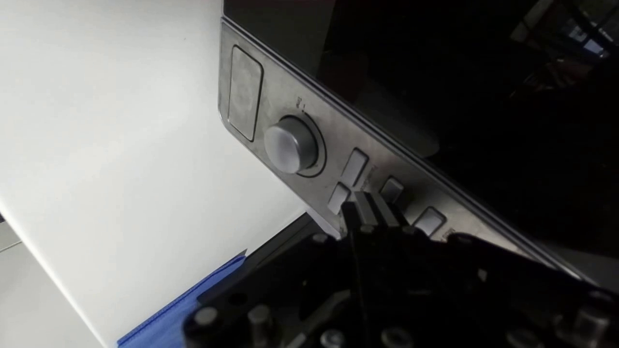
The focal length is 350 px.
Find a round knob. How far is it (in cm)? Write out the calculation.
Location: (289, 145)
Edge pixels: (277, 123), (304, 169)
Apparent size = √((304 - 277)² + (169 - 123)²) = 53 px
Actual size ≈ 3.0 cm
Distance = focal length × actual size / apparent size = 350 × 3.0 / 53 = 19.8 cm
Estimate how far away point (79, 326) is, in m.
1.219
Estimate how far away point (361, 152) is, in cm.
17.4
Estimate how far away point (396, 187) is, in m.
0.167
